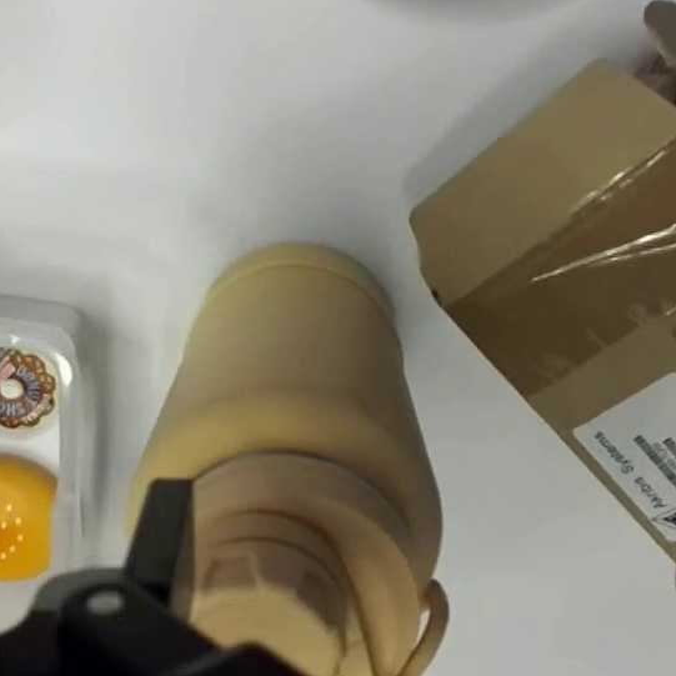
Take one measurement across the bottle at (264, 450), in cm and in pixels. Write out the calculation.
Real span ≈ 8.3 cm
Edge pixels: (161, 410), (440, 518)
Span in pixels = √((440 - 161)² + (518 - 410)²) = 299 px
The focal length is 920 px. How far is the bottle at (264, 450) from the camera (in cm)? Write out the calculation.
Depth = focal length × real span / span in pixels = 920 × 8.3 / 299 = 25.5 cm
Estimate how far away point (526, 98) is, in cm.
39.9
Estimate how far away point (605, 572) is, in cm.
48.5
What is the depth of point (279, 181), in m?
0.419
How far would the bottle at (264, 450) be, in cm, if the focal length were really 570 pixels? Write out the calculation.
Depth = focal length × real span / span in pixels = 570 × 8.3 / 299 = 15.8 cm
